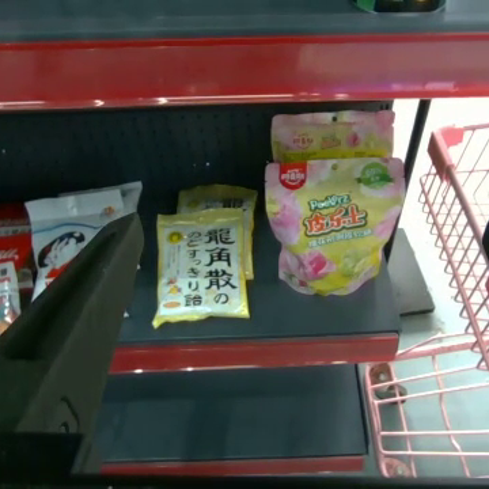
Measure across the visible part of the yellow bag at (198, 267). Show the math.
True size ≈ 12.1 cm
Opposite edges: (158, 270), (242, 265)
Apparent size = √((242 − 158)² + (270 − 265)²) = 84 px
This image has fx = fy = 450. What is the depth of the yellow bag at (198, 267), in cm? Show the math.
Depth = focal length × true size ÷ apparent size = 450 × 12.1 ÷ 84 = 64.8 cm
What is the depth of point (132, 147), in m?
0.704
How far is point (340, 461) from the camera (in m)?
0.877
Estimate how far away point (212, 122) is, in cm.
67.7
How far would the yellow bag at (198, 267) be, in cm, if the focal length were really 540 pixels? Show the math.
Depth = focal length × true size ÷ apparent size = 540 × 12.1 ÷ 84 = 77.8 cm
